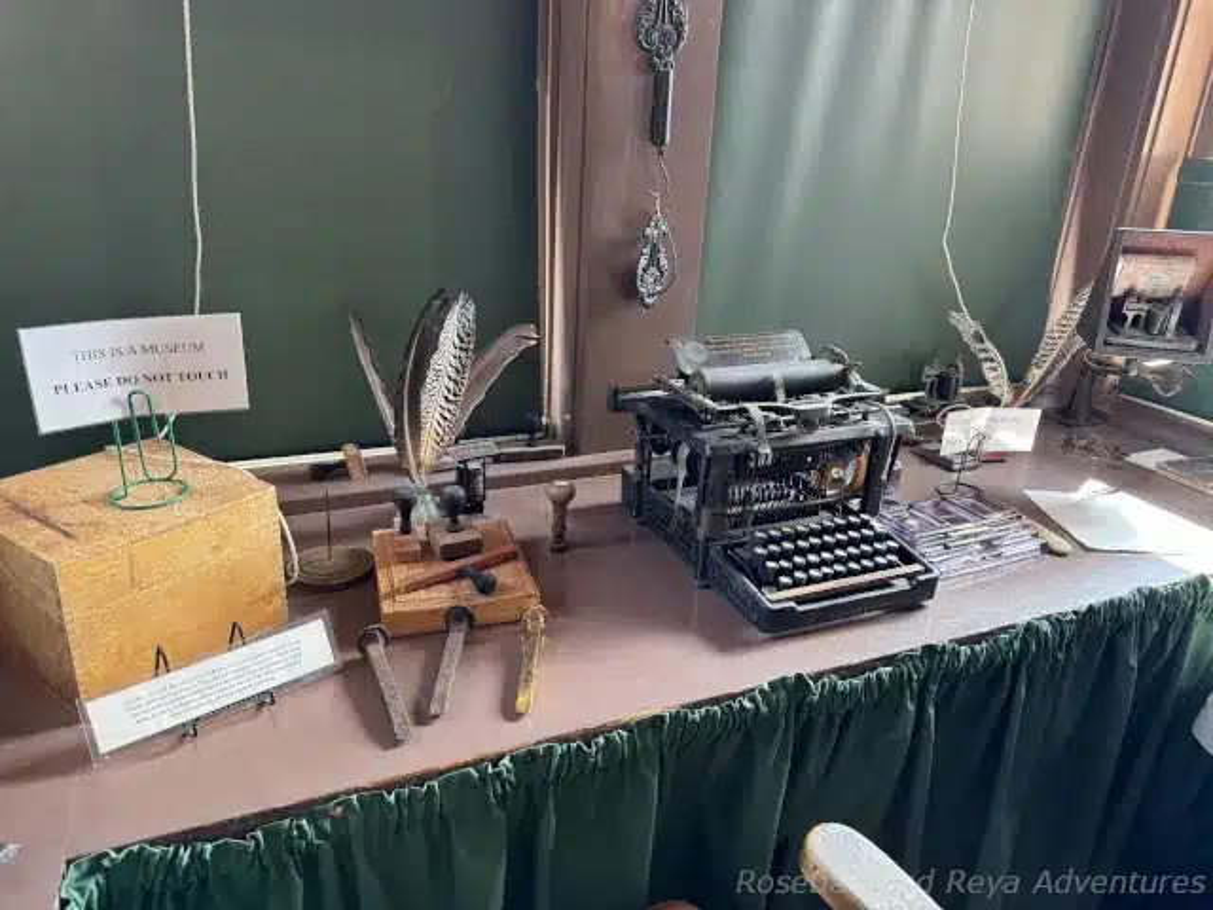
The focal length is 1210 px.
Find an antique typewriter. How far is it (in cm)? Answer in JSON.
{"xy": [772, 480], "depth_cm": 154.6}
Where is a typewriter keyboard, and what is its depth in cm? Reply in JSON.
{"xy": [823, 556], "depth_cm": 148.4}
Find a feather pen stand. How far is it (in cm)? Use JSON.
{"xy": [436, 383], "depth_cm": 143.3}
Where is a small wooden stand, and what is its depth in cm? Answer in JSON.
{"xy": [450, 592], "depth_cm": 142.2}
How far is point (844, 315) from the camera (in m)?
2.030
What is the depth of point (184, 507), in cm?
127.4
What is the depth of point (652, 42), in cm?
163.9
